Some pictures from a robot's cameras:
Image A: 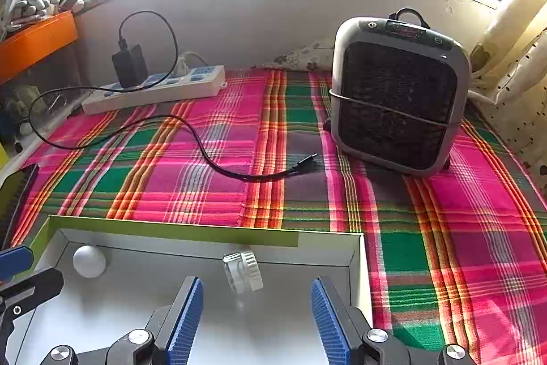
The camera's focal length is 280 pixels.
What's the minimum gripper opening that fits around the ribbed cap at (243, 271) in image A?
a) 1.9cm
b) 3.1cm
a)

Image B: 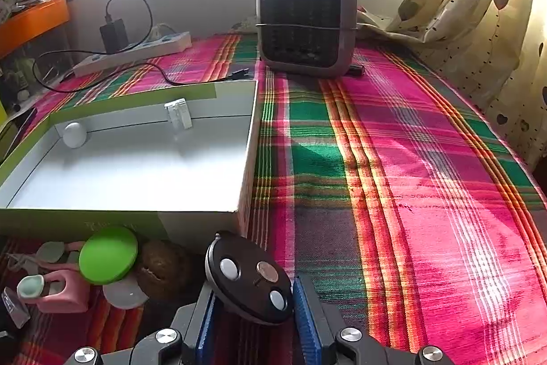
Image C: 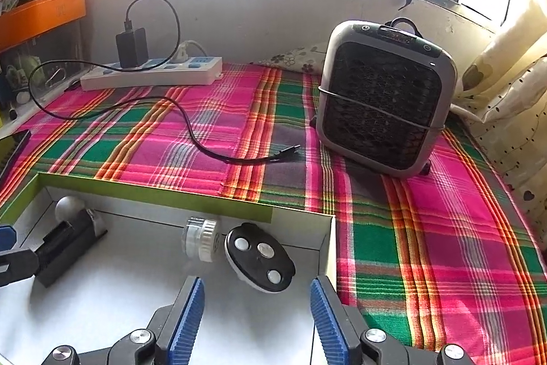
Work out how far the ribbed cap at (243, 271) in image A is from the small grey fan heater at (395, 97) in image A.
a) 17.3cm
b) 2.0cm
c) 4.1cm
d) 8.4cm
a)

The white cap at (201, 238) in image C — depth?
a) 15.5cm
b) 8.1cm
a)

